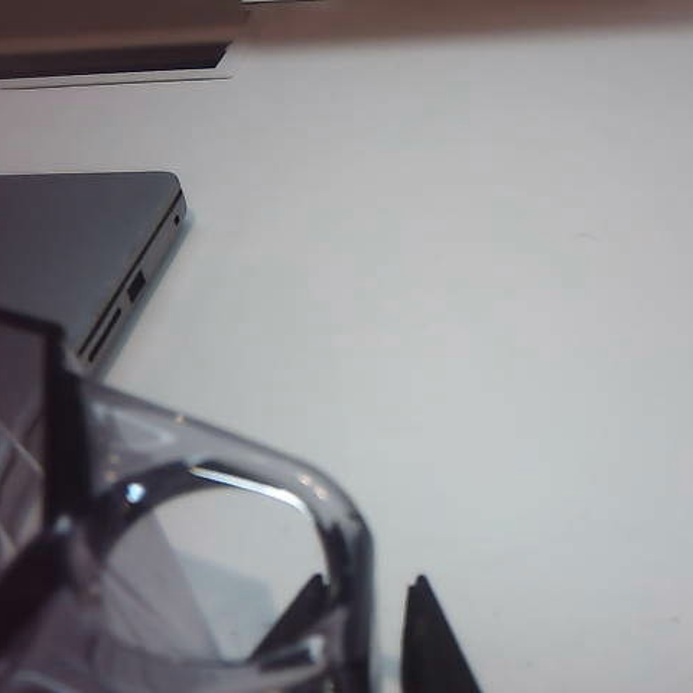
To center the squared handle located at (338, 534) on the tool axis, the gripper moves 17 millimeters to the left and 51 millimeters down.
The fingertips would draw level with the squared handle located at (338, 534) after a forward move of 59 millimeters.
